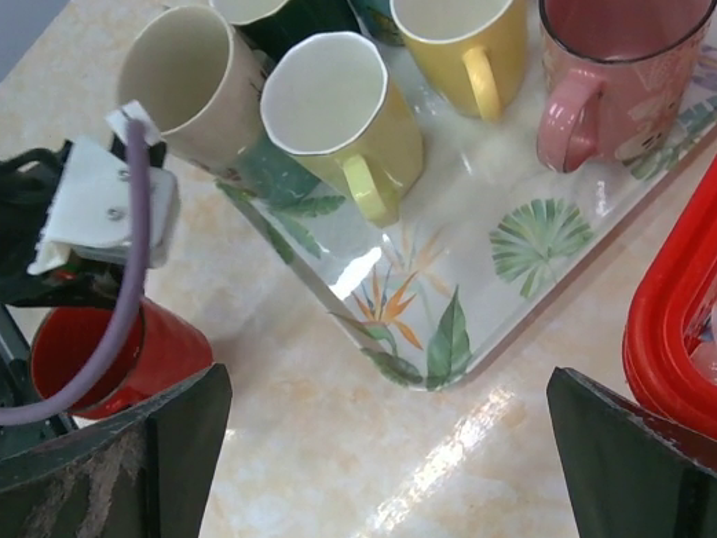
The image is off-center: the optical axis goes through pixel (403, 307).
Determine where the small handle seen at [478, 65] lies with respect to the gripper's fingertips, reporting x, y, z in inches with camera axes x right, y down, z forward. (1.9, -6.3, 6.4)
